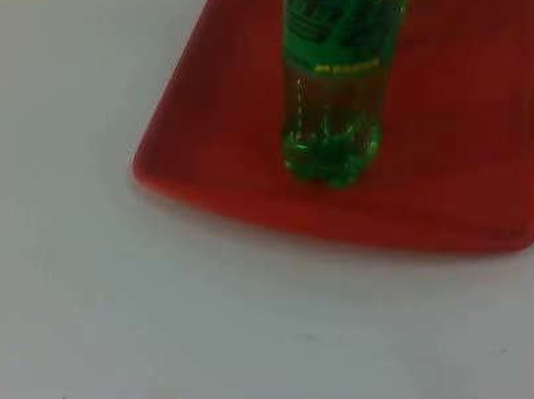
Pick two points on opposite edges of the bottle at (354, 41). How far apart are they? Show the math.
True span ≈ 6.0 cm
Endpoints: (284, 39), (394, 43)
Apparent span = √((394 - 284)² + (43 - 39)²) = 110 px
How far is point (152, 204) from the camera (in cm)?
52.6
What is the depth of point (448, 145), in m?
0.542
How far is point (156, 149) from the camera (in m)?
0.538
